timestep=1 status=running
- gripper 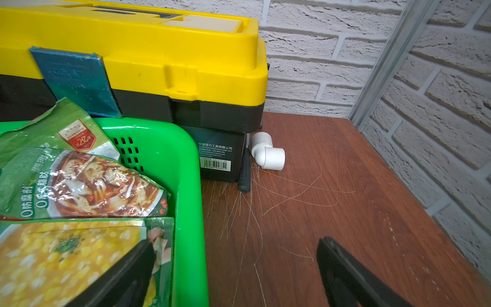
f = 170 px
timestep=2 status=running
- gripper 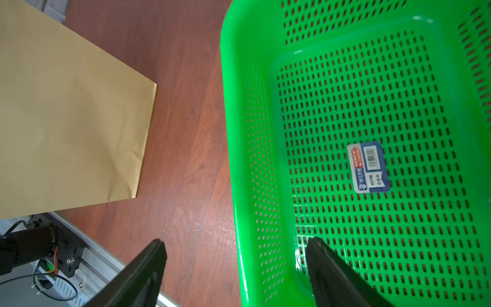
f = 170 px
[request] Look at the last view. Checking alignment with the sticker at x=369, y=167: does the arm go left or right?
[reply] right
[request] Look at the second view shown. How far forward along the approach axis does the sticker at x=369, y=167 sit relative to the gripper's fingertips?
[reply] about 10.9cm
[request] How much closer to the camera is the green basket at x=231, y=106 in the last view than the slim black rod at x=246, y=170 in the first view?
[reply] 9.9cm
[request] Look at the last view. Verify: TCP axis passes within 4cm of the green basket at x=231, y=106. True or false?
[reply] false
